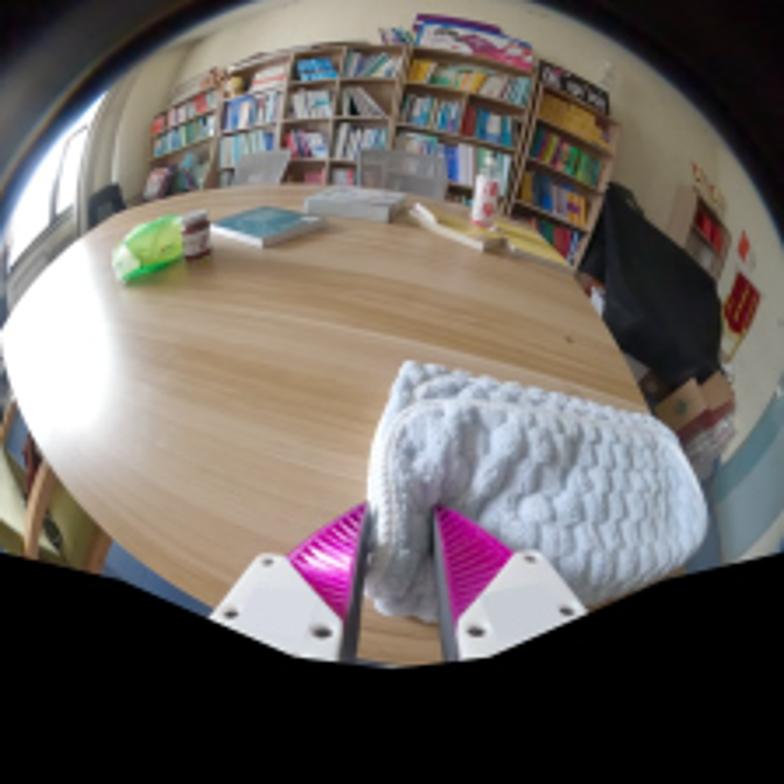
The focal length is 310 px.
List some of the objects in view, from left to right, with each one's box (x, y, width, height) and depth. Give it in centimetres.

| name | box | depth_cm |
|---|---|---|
| dark glass jar | [182, 210, 32, 52] | 37.8 |
| teal book | [214, 206, 112, 42] | 51.4 |
| gray chair | [231, 150, 59, 36] | 159.2 |
| gray chair | [357, 150, 91, 50] | 120.3 |
| white bottle | [472, 154, 28, 74] | 62.3 |
| wooden bookshelf | [511, 80, 109, 190] | 140.4 |

